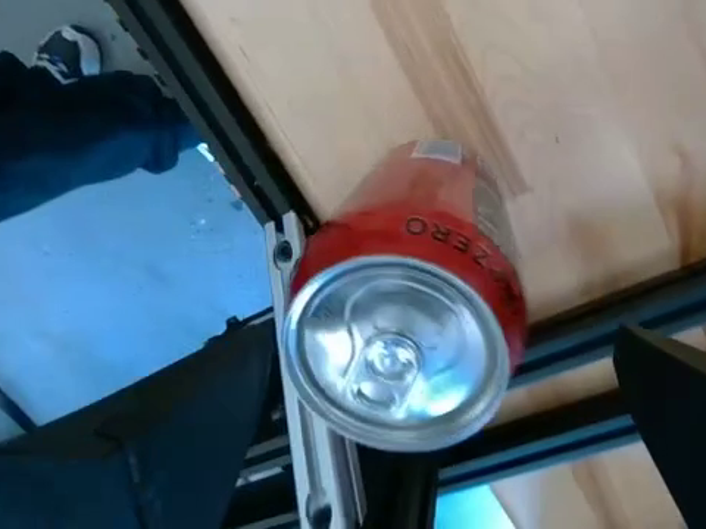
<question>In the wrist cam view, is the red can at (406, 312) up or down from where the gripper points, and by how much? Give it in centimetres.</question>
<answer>0.7cm up</answer>
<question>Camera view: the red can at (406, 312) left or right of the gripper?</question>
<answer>left</answer>
